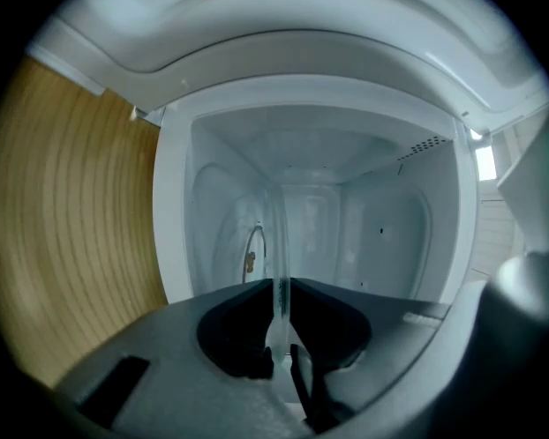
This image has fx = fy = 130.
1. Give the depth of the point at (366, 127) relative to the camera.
About 2.7 in
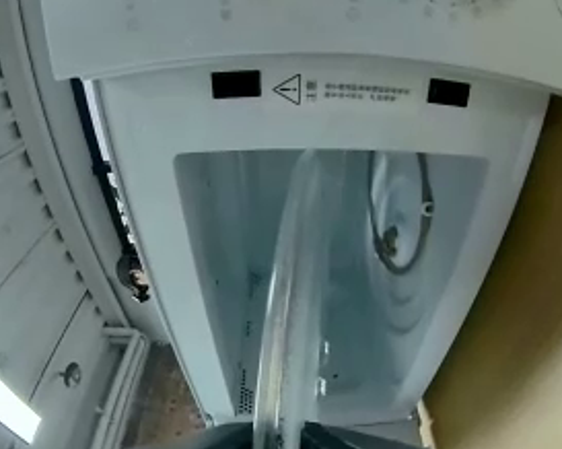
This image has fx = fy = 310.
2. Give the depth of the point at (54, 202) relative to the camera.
About 90.8 in
